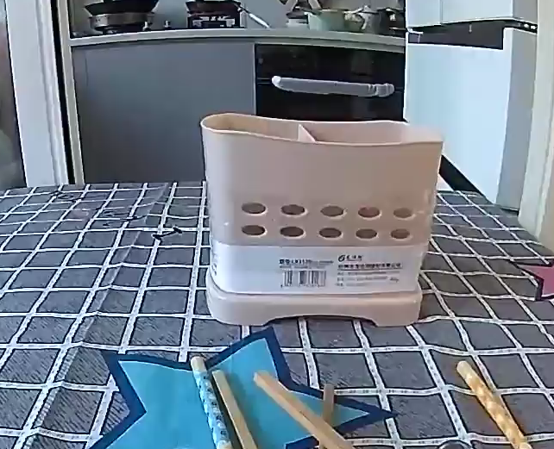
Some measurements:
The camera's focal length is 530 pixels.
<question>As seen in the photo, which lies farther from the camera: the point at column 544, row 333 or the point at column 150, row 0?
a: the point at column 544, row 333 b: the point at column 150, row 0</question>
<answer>b</answer>
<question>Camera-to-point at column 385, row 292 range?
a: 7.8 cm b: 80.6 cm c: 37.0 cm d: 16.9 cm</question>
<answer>c</answer>
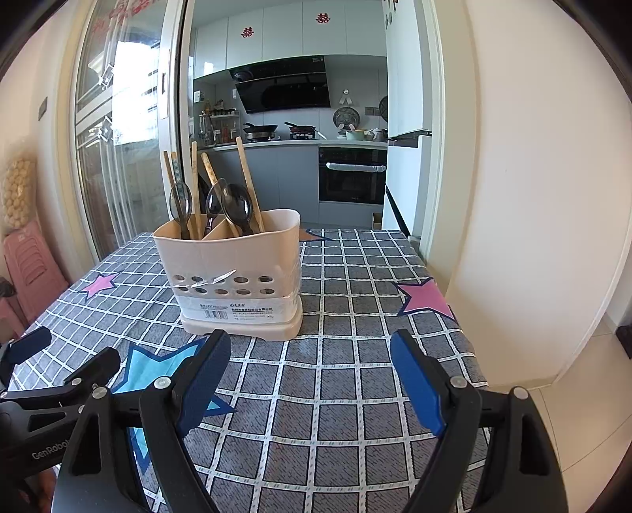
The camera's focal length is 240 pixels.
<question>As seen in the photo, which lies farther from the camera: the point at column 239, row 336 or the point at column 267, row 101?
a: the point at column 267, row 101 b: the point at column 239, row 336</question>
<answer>a</answer>
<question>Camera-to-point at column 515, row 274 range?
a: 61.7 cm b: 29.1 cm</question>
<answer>b</answer>
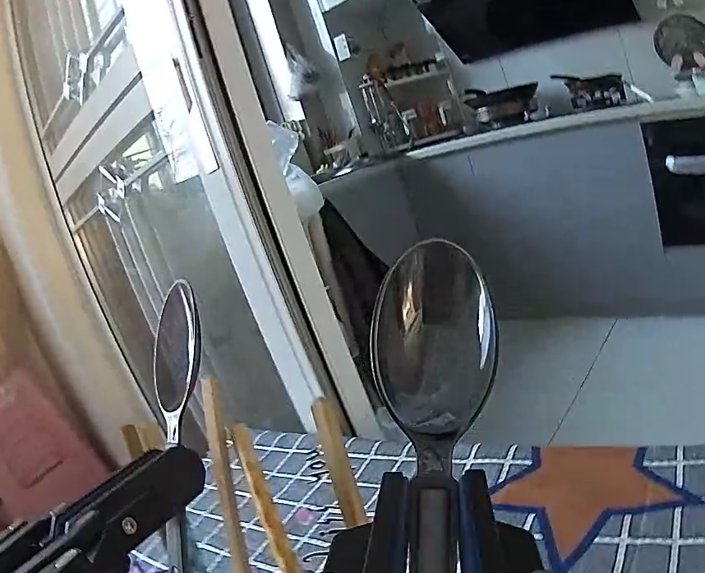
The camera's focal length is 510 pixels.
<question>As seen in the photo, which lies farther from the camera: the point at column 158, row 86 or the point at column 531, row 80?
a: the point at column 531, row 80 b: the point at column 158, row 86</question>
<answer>a</answer>
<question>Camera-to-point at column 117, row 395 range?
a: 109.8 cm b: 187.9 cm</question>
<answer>a</answer>
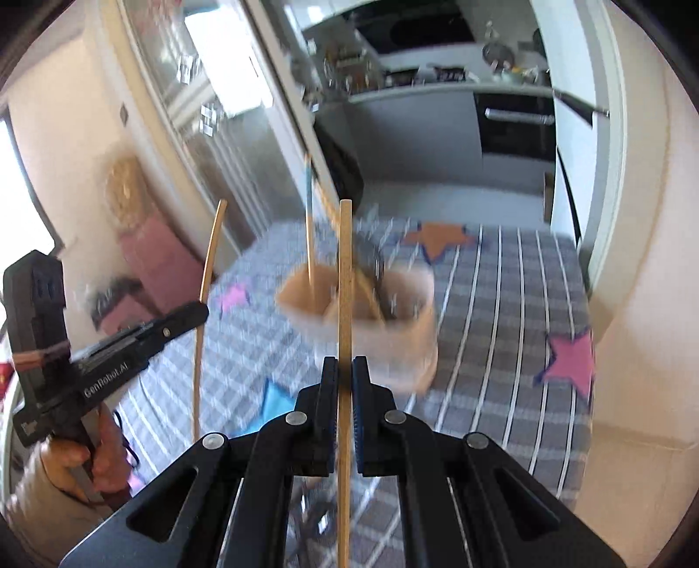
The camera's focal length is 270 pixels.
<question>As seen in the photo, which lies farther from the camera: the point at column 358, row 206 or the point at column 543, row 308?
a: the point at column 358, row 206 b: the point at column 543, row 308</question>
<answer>a</answer>
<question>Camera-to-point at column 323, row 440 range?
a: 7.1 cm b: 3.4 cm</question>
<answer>a</answer>
